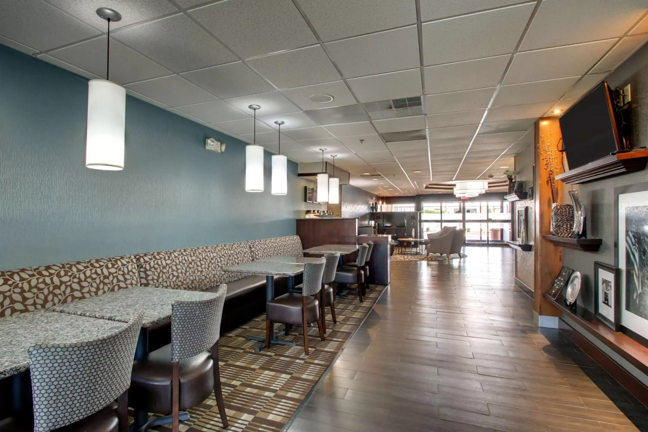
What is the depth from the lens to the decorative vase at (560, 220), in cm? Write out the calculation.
Edges: (562, 203), (562, 237)
Real size across the view ≈ 37.8 cm
Size in the image = 237 − 203 = 34 px
Focal length ≈ 300 px
Distance = focal length × real size ÷ size in the image = 300 × 37.8 ÷ 34 = 333.5 cm
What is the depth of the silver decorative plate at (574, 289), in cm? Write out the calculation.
Edges: (578, 271), (568, 306)
Real size across the view ≈ 38.3 cm
Size in the image = √((578 − 568)² + (306 − 271)²) = 36 px
Distance = focal length × real size ÷ size in the image = 300 × 38.3 ÷ 36 = 319.2 cm
